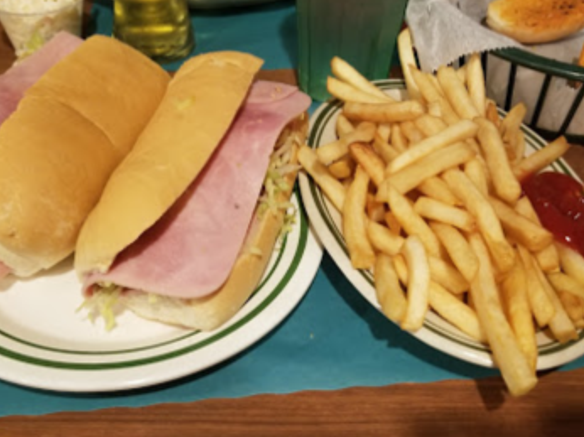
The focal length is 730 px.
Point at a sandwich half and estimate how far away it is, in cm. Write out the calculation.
Position in the image: (198, 198)
Edges: (110, 323), (259, 59)
Apparent size = √((259 − 110)² + (323 − 59)²) = 303 px
True size ≈ 16.1 cm
Depth = focal length × true size ÷ apparent size = 730 × 16.1 ÷ 303 = 38.8 cm
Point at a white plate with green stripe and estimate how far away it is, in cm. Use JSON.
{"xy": [78, 343], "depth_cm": 36.9}
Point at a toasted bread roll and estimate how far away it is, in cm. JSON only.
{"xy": [542, 12], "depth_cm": 50.3}
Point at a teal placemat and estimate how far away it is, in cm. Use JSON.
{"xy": [287, 350], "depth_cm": 36.9}
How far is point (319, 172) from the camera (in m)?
0.39
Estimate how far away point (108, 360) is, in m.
0.35
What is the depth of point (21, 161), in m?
0.37
